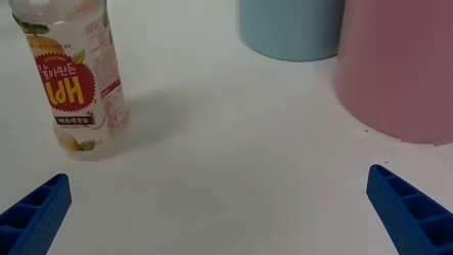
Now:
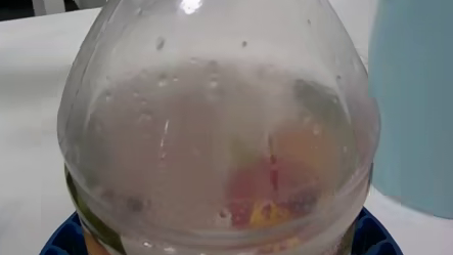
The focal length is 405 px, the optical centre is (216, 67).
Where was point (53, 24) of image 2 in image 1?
out of view
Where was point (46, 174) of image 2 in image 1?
out of view
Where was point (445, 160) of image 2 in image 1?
[289, 16]
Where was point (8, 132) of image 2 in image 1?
out of view
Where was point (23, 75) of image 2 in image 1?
out of view
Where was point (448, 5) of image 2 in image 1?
out of view
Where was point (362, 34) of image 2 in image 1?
out of view
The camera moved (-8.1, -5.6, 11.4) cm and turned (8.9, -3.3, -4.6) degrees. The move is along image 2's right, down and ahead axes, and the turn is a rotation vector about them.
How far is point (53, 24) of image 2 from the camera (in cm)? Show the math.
Same point in image 1: out of view, so can't triangulate
Depth: about 74.5 cm
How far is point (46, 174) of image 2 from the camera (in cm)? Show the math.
Same point in image 1: out of view, so can't triangulate
Depth: about 39.2 cm
